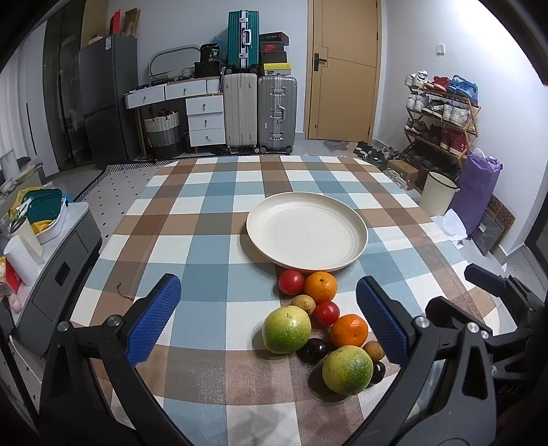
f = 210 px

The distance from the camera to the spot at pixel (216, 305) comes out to 12 inches.
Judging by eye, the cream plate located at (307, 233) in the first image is 17 inches from the camera.
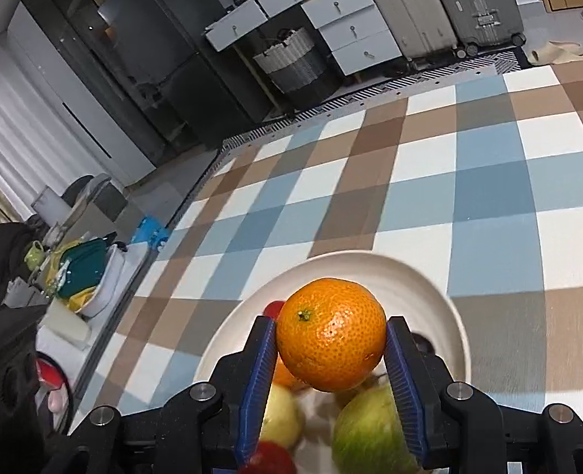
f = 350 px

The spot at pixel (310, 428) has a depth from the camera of 8 inches.
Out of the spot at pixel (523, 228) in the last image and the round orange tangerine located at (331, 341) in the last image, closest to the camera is the round orange tangerine located at (331, 341) in the last image.
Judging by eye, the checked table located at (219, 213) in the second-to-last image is 19 inches from the camera.
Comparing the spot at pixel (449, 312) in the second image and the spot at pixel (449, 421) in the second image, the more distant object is the spot at pixel (449, 312) in the second image.
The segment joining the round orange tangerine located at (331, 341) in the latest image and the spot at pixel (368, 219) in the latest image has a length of 9 inches.
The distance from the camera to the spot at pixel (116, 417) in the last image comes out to 3 inches.
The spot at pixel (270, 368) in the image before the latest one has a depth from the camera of 8 inches.
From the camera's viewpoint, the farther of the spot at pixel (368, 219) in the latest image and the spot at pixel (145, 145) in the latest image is the spot at pixel (145, 145) in the latest image.
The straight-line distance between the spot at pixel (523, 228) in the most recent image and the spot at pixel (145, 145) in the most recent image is 145 inches.
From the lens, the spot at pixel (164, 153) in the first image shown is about 88 inches away.
